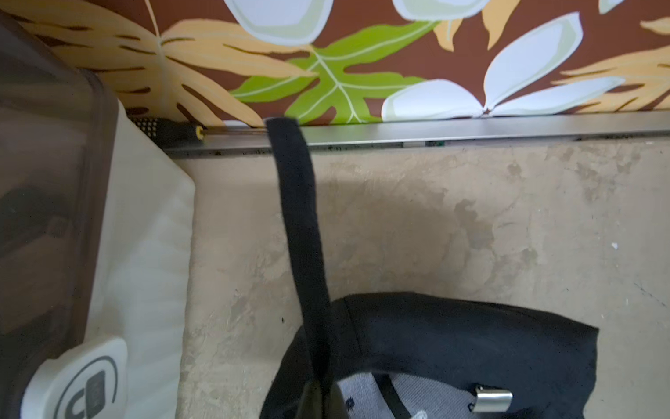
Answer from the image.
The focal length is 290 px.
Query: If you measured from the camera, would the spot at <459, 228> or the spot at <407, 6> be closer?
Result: The closer one is the spot at <407, 6>.
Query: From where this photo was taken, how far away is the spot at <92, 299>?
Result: Around 142 millimeters.
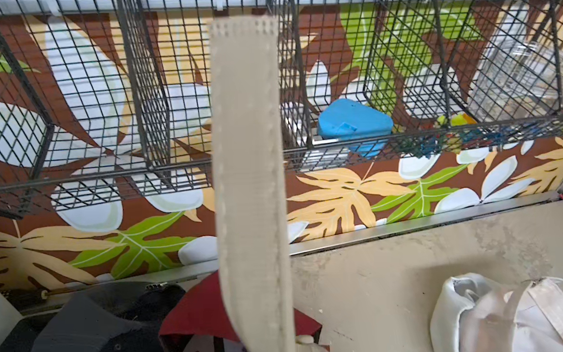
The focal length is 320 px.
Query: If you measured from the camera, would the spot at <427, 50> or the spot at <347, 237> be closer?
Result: The closer one is the spot at <427, 50>.
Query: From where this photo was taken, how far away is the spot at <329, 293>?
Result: Around 498 millimeters.
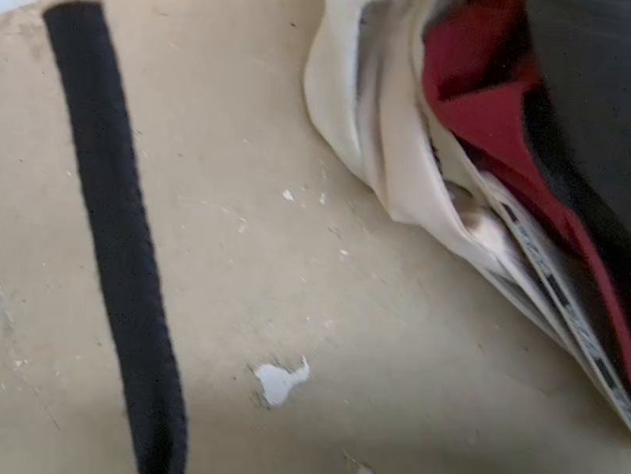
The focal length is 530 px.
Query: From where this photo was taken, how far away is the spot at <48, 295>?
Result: Around 279 millimeters.
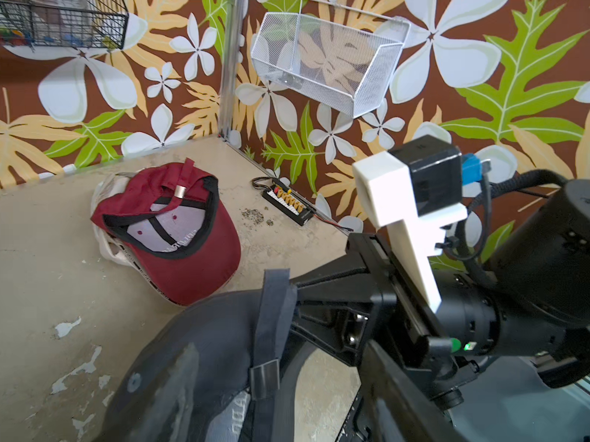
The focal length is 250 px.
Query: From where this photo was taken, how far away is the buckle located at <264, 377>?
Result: Around 147 millimeters.
